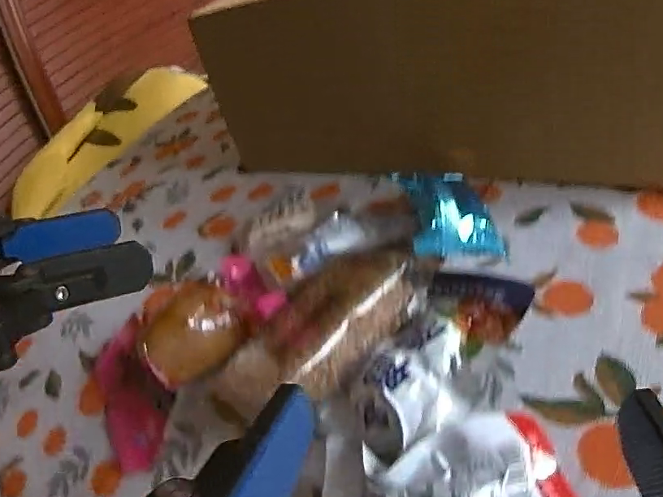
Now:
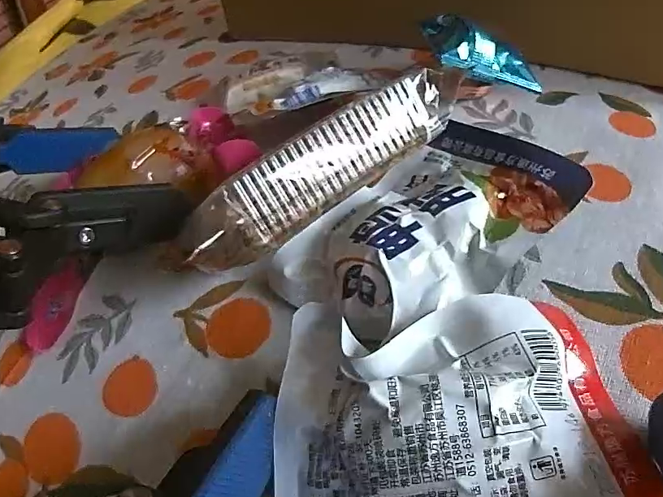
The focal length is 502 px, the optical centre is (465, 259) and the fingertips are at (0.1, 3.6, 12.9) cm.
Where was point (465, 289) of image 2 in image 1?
[455, 404]
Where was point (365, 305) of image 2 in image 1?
[382, 429]
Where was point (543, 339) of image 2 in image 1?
[512, 448]
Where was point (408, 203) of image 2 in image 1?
[399, 344]
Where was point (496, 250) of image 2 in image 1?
[470, 367]
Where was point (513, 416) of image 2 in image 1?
out of view
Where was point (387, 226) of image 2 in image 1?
[386, 366]
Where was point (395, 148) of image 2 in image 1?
[388, 315]
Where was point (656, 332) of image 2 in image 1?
[607, 428]
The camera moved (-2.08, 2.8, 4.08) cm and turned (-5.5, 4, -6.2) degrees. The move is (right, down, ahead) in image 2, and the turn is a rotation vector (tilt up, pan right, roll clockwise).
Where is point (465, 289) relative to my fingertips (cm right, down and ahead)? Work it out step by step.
Same point in image 1: (455, 404)
Lens distortion: too large to triangulate
Depth by eye ~ 13.0 cm
Right of the camera = (x - centre x) * depth / focal length = (465 - 465) * 13.0 / 502 = 0.0 cm
Down from the camera = (y - centre y) * depth / focal length = (289 - 259) * 13.0 / 502 = 0.8 cm
From the fingertips = (right, down, depth) - fingertips = (0.0, 0.8, 13.0) - (0.1, 3.6, 12.9) = (-0.1, -2.8, 0.1) cm
Between the fingers? no
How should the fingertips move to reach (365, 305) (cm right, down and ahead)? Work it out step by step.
Same point in image 1: (382, 429)
Lens distortion: too large to triangulate
Depth by eye ~ 12.3 cm
Right of the camera = (x - centre x) * depth / focal length = (365 - 465) * 12.3 / 502 = -2.5 cm
Down from the camera = (y - centre y) * depth / focal length = (305 - 259) * 12.3 / 502 = 1.1 cm
From the fingertips = (right, down, depth) - fingertips = (-2.5, 1.1, 12.3) - (0.1, 3.6, 12.9) = (-2.6, -2.5, -0.6) cm
Between the fingers? no
